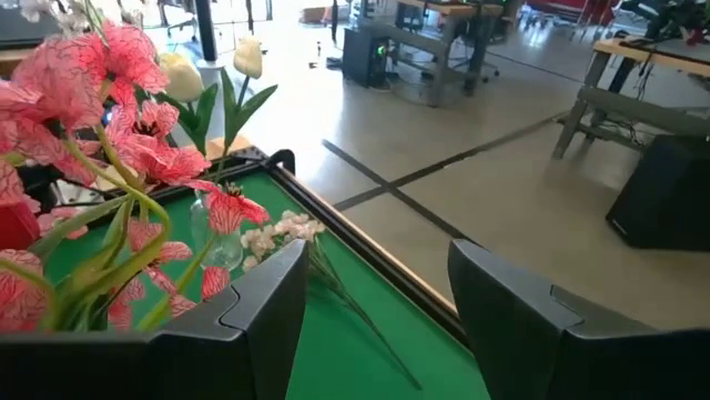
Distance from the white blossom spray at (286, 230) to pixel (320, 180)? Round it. 1.7 metres
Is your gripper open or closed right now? It is open.
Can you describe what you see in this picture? Your gripper is over a green surface with flowers and a clear glass vase, with desks and dark computer cases on a smooth floor in the background.
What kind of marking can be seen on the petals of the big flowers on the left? The petals have a network of darker red, vein-like lines.
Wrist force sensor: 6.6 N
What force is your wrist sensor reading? 6.6 N
